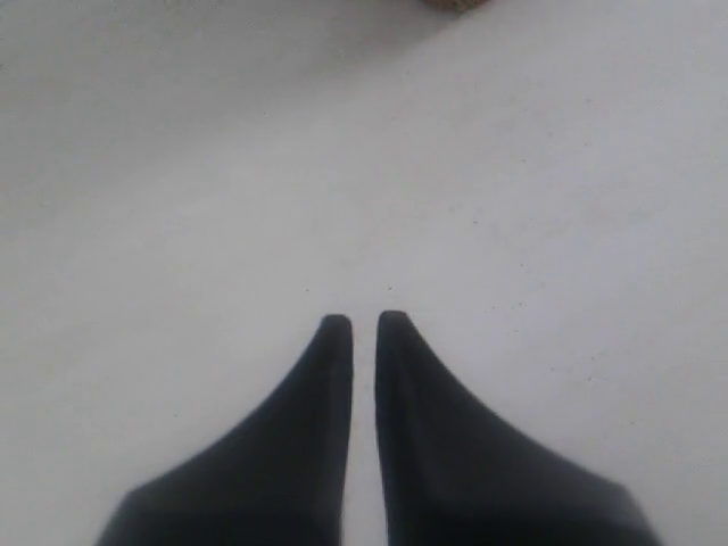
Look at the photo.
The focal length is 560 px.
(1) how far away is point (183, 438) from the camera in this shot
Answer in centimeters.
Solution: Its depth is about 35.3 centimeters.
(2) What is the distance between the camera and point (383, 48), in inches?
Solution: Close to 16.9 inches.
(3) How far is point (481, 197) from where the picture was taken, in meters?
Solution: Approximately 0.379 meters.
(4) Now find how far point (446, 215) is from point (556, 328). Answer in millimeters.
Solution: Best guess: 100 millimeters.
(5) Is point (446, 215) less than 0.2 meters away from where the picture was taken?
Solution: No.
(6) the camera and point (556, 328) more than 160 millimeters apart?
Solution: Yes.
